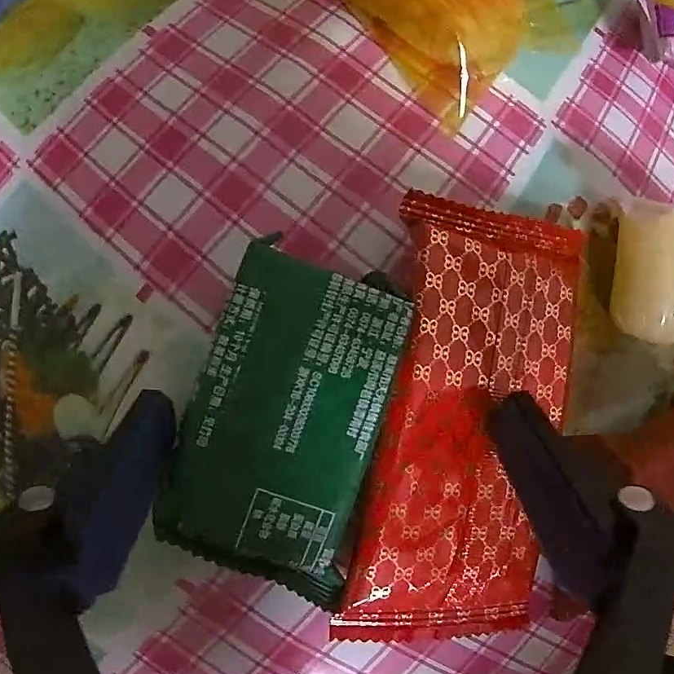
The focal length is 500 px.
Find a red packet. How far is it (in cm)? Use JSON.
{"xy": [444, 561], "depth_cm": 10.5}
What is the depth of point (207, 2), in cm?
15.6
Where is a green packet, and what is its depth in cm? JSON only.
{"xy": [290, 395], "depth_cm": 10.5}
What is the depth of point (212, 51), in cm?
15.2
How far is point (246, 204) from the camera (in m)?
0.141
